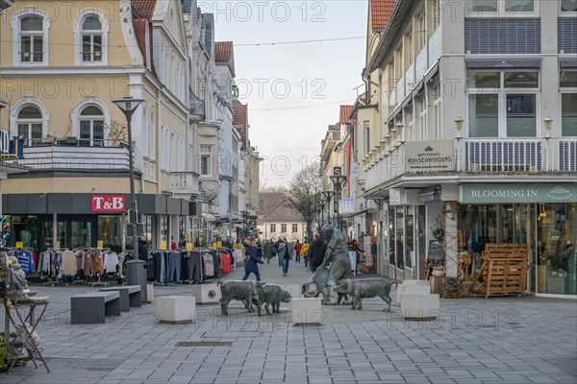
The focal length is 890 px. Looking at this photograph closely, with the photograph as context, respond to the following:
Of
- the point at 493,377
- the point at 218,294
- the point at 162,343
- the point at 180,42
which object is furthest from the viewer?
the point at 180,42

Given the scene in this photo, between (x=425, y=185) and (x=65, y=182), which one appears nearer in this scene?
(x=425, y=185)

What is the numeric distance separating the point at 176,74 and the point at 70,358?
33.8 m

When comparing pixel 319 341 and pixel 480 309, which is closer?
pixel 319 341

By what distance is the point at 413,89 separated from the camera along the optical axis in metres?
28.5

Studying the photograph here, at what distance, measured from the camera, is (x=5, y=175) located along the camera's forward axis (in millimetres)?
20484

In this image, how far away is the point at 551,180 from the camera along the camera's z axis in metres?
21.9

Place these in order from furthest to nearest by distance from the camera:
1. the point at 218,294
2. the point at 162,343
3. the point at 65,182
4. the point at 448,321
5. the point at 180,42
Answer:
the point at 180,42 > the point at 65,182 > the point at 218,294 > the point at 448,321 > the point at 162,343

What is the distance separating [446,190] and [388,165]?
649 cm

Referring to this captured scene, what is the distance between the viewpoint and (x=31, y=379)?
1073 centimetres

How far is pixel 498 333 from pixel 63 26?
23401 millimetres

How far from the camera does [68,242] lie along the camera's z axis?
31.2 metres

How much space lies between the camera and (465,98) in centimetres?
2323

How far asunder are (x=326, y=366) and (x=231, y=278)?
24096 millimetres

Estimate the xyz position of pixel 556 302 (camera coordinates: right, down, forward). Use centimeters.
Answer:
(641, 266, 2141)

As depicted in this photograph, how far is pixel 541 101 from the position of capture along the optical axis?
23.0 meters

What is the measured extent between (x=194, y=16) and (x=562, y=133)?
33869 mm

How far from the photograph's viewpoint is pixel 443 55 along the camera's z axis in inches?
906

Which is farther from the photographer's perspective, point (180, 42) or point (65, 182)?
point (180, 42)

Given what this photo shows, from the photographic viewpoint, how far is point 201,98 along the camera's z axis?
56344 mm

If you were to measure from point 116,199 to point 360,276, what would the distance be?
1115 centimetres

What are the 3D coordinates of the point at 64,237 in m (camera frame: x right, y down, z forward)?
(-7.79, 1.59, 31.19)

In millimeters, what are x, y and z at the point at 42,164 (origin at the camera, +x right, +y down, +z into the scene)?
(-8379, -935, 30516)
